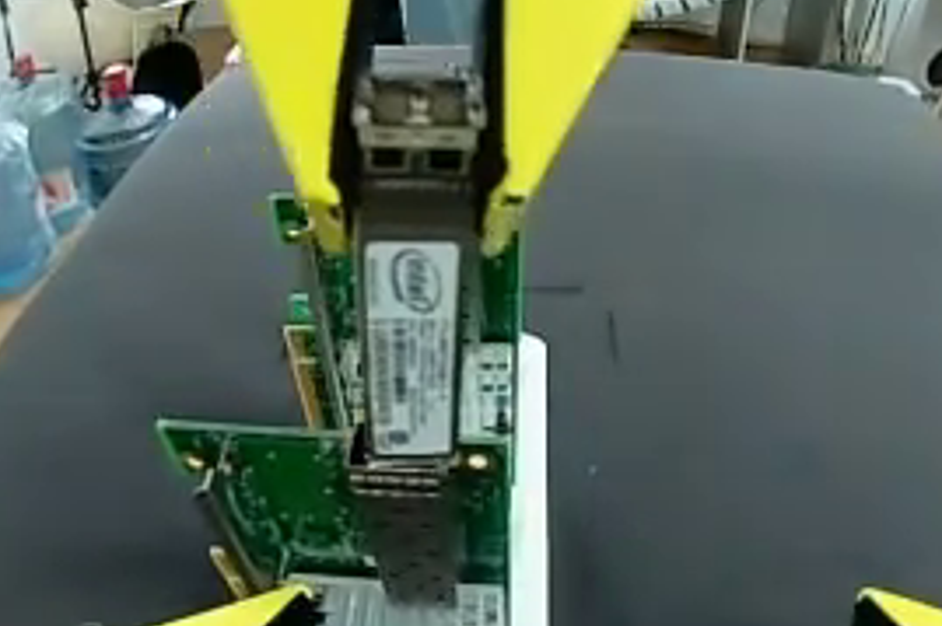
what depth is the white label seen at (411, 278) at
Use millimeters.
88 millimeters
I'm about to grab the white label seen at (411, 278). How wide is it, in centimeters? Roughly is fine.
1 centimeter
